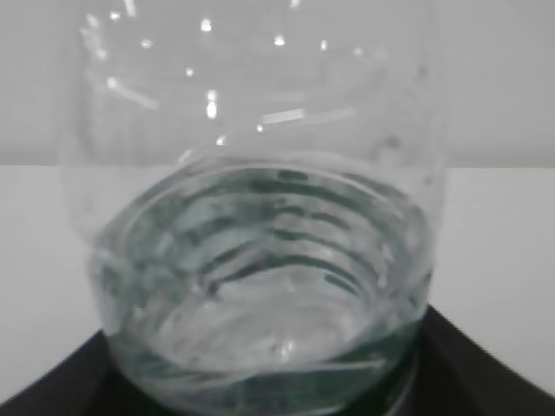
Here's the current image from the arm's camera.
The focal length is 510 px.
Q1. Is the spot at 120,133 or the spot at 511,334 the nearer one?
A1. The spot at 511,334.

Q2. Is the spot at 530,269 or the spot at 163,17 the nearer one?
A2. The spot at 530,269.

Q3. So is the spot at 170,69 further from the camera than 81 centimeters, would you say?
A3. No.

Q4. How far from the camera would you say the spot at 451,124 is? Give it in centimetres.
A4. 31.5 centimeters.

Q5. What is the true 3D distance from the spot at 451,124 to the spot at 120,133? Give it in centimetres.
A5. 21.4 centimeters.

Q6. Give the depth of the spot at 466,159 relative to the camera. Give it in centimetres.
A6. 32.6 centimeters.

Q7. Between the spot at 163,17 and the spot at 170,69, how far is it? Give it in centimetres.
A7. 3.2 centimeters.

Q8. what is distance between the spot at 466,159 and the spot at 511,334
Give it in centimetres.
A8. 16.1 centimeters.

